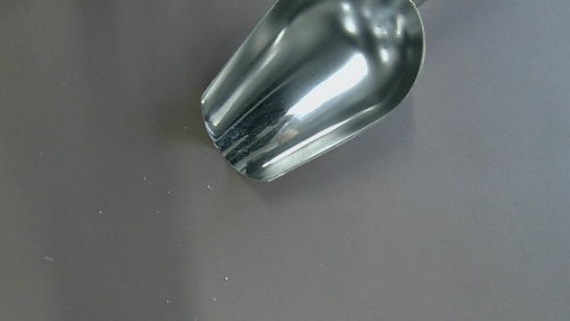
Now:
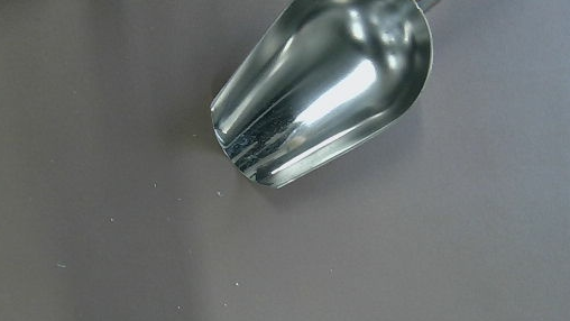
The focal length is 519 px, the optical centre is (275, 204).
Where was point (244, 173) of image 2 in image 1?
[234, 166]
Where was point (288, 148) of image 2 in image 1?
[280, 141]
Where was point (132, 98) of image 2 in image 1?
[122, 89]
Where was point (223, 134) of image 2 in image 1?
[214, 126]
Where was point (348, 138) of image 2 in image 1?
[340, 132]
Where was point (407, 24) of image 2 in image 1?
[400, 17]
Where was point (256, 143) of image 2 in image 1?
[247, 136]
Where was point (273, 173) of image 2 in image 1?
[264, 166]
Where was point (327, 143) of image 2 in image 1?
[318, 136]
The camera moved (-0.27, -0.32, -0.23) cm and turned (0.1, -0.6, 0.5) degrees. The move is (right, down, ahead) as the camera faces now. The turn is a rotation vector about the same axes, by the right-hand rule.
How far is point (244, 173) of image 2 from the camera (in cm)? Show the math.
In image 1: (234, 166)
Lens distortion: small
Without the rotation = (234, 166) rotated by (-0.1, 0.6, -0.5) degrees = (239, 167)
Disparity in y = 167 - 173 = -6 px, too small to triangulate
Depth by eye: about 34.4 cm
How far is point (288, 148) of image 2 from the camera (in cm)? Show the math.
In image 1: (280, 141)
Lens distortion: small
Without the rotation = (280, 141) rotated by (-0.1, 0.6, -0.5) degrees = (285, 142)
Disparity in y = 142 - 148 = -6 px, too small to triangulate
Depth by eye: about 33.3 cm
